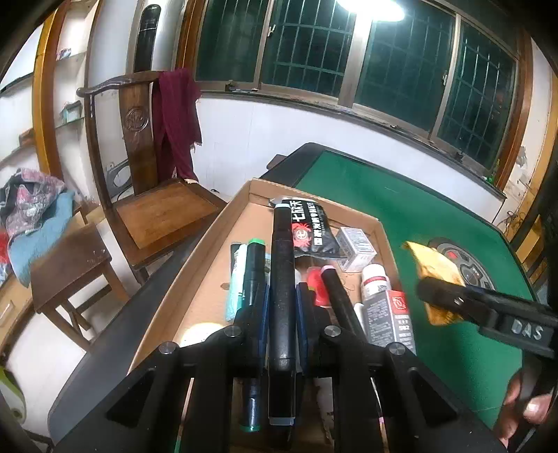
How far does the green table near (x=401, y=202) lie from the point of view of this shot? Answer in centimeters. Reply in plain English.
Answer: Close to 43.5cm.
How far does the spot at pixel (x=213, y=139) lie from the point of view of this shot? Answer in centimeters. Reply in plain English.
Answer: Close to 137.0cm.
How far does the cardboard box near (x=195, y=279) lie from the point of view of this shot? Answer in centimeters. Reply in plain English.
Answer: Close to 17.1cm.
How far does the black marker near (x=281, y=296) lie from the point of view of this shot? Answer in centimeters. Reply in plain English.
Answer: Close to 10.0cm.
